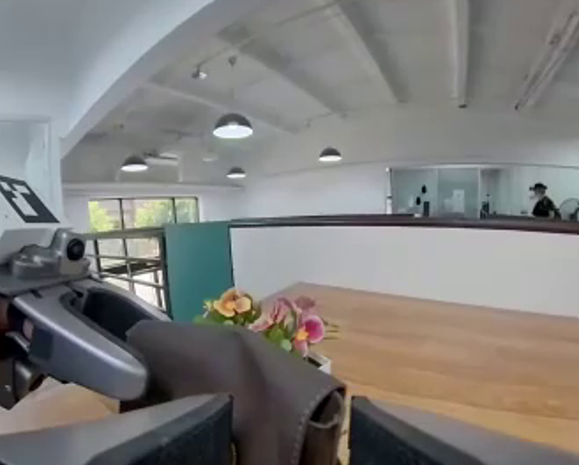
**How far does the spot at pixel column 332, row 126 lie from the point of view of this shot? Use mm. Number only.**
5855

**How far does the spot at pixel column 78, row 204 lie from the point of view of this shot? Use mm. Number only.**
4527

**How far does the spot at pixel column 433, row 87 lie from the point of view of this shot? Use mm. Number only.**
4620

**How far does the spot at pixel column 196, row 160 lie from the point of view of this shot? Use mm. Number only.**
6283

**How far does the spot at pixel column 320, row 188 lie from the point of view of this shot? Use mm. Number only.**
5969

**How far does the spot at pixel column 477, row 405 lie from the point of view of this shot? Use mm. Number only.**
286

